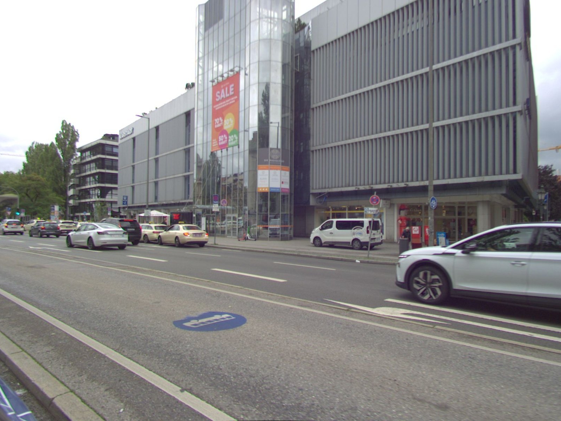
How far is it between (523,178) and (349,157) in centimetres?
1300

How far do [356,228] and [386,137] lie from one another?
9159 millimetres

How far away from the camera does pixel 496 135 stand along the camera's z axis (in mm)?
22525

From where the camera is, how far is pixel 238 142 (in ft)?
107

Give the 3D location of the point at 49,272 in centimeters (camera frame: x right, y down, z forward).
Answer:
(-580, 151, 865)

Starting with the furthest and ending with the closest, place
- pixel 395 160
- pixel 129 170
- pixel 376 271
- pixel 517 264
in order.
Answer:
1. pixel 129 170
2. pixel 395 160
3. pixel 376 271
4. pixel 517 264

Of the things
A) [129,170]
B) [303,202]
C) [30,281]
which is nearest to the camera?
[30,281]

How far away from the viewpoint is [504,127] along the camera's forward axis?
21528 mm

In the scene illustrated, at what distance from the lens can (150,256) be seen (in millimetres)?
14941

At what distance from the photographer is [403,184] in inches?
1031

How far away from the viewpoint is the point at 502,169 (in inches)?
875

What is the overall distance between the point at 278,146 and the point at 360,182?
7658 mm

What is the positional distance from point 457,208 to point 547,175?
48.3m

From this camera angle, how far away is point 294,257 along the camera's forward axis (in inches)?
623

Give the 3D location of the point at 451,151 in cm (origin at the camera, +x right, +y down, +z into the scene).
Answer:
(1186, -402, 2454)

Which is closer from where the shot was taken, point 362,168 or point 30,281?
point 30,281

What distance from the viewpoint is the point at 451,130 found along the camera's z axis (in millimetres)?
24597

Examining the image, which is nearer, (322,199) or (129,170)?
(322,199)

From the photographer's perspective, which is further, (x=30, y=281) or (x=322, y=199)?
(x=322, y=199)

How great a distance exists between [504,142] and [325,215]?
17.4 metres

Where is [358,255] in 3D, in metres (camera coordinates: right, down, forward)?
(3.91, 2.18, 17.71)

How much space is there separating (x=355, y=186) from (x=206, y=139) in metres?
17.0

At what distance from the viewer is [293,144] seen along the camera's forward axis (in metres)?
32.5
